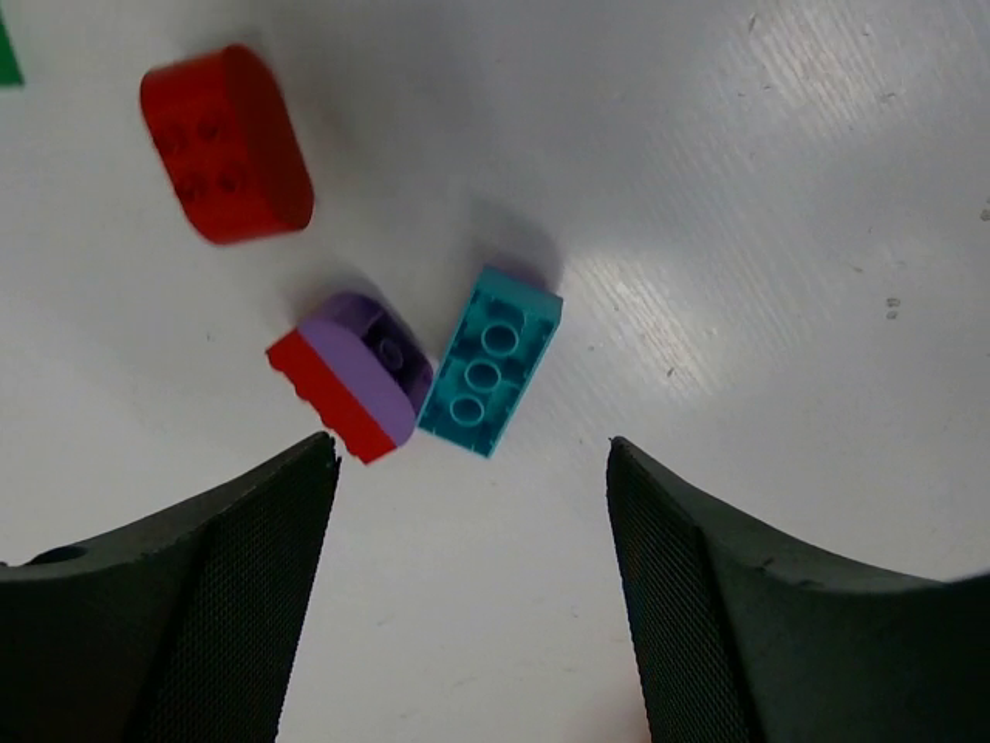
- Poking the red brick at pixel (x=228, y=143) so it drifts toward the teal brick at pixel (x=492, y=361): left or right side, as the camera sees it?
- left
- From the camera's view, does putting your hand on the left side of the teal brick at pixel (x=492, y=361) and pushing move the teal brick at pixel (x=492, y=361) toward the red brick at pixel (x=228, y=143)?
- no
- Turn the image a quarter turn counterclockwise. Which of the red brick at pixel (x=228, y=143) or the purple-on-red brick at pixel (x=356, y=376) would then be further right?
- the purple-on-red brick
